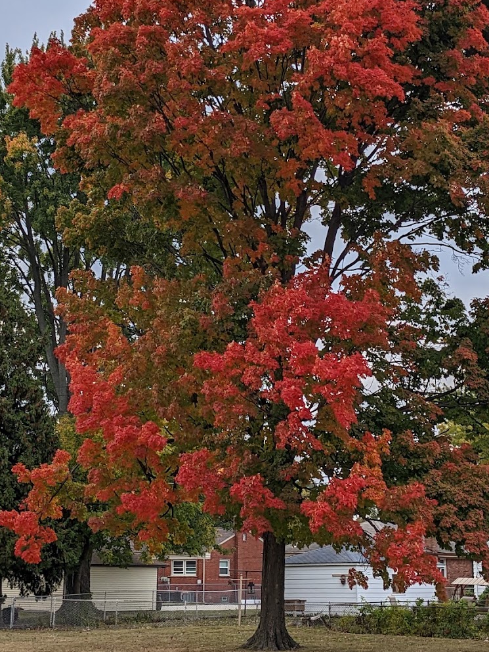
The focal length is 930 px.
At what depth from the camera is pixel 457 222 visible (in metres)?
19.7

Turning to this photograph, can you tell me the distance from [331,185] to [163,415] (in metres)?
6.30

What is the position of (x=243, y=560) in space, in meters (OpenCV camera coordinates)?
(-0.07, 14.65, 59.12)

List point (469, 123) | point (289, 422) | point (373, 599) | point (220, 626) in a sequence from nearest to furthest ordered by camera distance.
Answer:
point (289, 422)
point (469, 123)
point (220, 626)
point (373, 599)

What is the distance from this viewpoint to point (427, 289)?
20.3 m

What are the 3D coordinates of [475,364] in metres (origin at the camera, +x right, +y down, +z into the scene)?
(4.49, 0.74, 18.07)

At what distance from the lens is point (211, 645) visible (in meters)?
22.8

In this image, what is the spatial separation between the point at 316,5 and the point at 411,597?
34388mm

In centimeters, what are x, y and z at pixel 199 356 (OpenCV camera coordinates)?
(-82, 55, 1705)

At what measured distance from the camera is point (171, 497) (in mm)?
19156

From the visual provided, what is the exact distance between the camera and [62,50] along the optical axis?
21099mm

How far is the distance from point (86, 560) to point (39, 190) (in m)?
14.6

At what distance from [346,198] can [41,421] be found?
19734 millimetres

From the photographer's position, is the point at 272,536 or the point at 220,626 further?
the point at 220,626

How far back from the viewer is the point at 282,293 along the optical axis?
16.9 m

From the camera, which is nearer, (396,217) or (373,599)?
(396,217)

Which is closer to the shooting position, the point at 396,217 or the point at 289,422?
the point at 289,422

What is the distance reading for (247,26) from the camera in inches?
691

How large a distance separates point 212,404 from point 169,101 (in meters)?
6.35

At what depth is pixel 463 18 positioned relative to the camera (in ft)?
59.1

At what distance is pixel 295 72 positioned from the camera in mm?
18906

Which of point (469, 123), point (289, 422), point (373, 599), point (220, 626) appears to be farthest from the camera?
point (373, 599)

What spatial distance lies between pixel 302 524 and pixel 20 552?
678 cm
